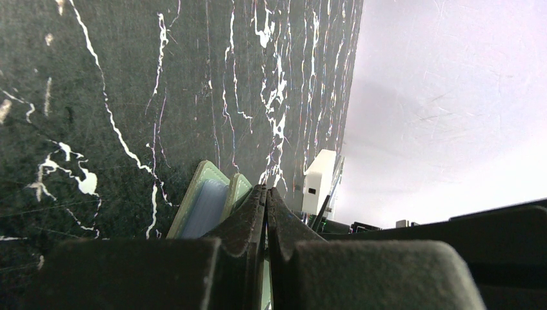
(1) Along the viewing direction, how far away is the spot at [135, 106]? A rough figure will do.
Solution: About 92mm.
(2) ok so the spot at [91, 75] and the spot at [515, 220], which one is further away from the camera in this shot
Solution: The spot at [515, 220].
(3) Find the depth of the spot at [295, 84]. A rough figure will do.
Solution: About 254mm.
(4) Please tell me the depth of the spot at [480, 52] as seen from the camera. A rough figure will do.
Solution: About 565mm.
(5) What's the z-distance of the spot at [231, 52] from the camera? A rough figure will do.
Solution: About 142mm.
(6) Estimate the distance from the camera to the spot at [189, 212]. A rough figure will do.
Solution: About 132mm.
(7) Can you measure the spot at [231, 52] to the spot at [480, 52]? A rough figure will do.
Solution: About 642mm.
